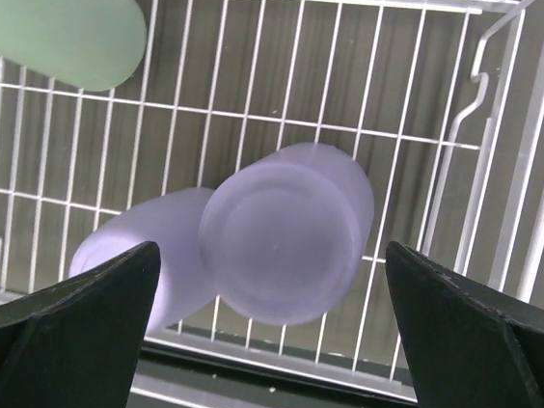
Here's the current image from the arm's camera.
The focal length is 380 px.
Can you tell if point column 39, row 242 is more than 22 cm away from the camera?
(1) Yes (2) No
1
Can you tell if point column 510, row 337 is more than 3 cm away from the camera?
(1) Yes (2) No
1
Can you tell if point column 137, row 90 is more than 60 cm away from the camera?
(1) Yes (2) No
2
